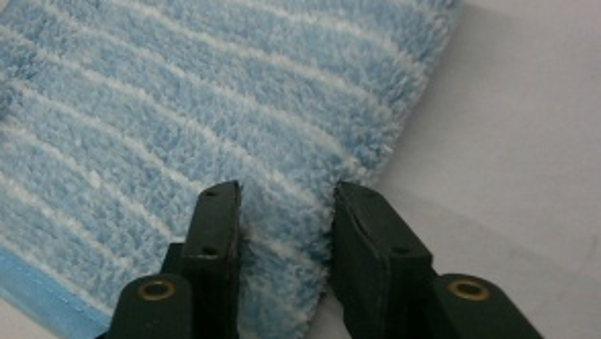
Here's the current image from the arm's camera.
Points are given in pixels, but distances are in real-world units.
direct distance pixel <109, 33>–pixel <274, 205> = 9.1 centimeters
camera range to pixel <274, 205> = 9.5 centimeters
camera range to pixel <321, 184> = 9.5 centimeters
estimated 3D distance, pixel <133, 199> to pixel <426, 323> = 7.1 centimeters
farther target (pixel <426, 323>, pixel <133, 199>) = pixel <133, 199>
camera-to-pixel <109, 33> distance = 14.2 centimeters
